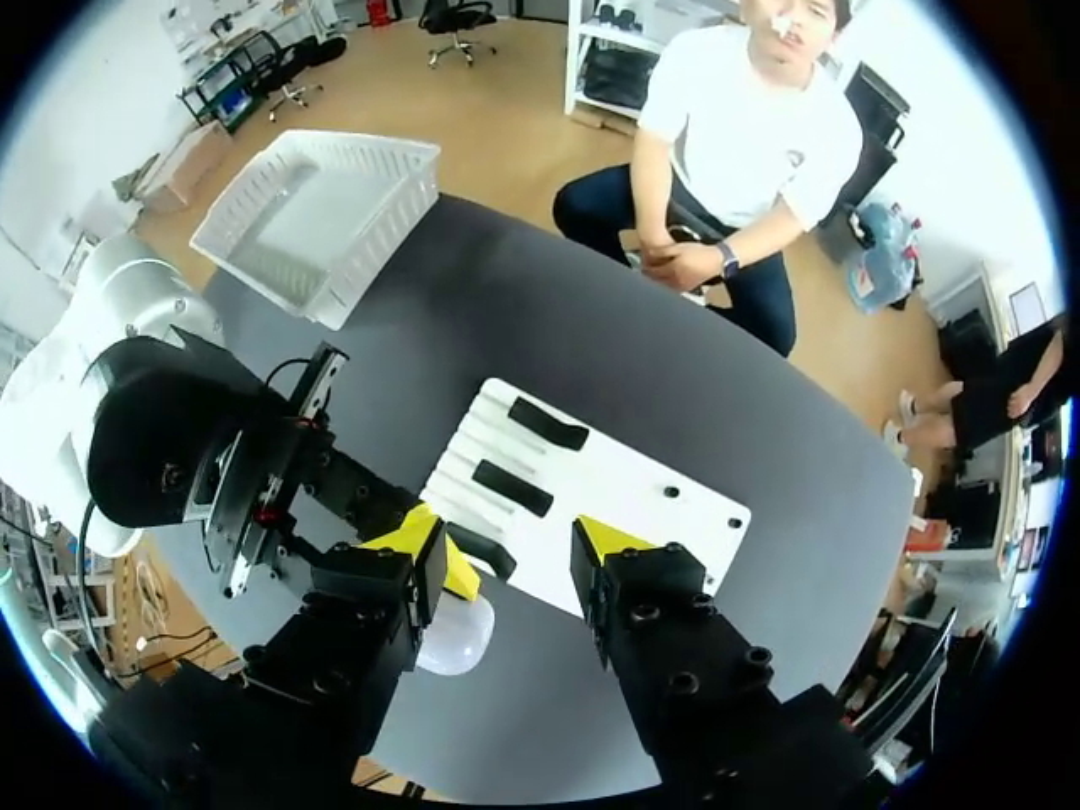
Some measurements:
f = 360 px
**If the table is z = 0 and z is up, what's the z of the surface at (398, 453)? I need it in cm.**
It's 0.0cm up.

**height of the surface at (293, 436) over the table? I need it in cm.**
It's 21.1cm up.

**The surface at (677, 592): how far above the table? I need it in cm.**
It's 24.5cm up.

